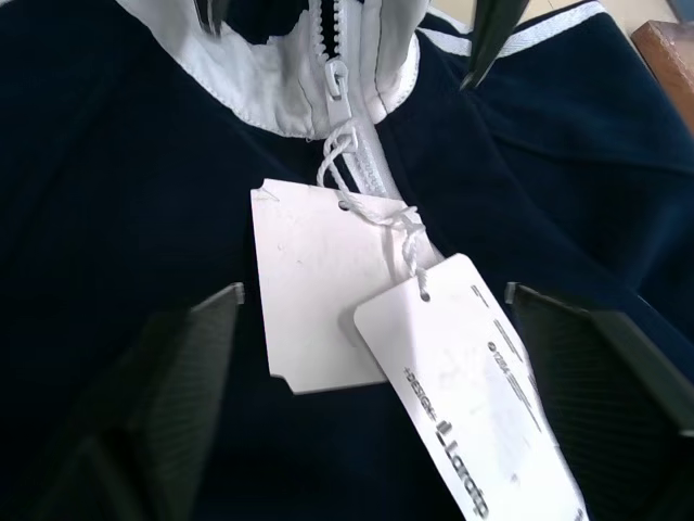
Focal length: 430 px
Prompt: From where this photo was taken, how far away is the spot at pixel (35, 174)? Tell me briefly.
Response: The camera is separated from the spot at pixel (35, 174) by 123 millimetres.

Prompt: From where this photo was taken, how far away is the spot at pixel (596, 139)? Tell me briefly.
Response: The camera is separated from the spot at pixel (596, 139) by 186 millimetres.

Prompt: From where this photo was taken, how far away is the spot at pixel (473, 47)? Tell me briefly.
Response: The camera is separated from the spot at pixel (473, 47) by 117 millimetres.

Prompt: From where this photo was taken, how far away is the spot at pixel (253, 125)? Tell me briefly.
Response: The camera is separated from the spot at pixel (253, 125) by 158 millimetres.

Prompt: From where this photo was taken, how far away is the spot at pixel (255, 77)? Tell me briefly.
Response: The camera is separated from the spot at pixel (255, 77) by 162 millimetres.

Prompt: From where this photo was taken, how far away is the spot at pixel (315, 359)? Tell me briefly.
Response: The camera is separated from the spot at pixel (315, 359) by 124 millimetres.

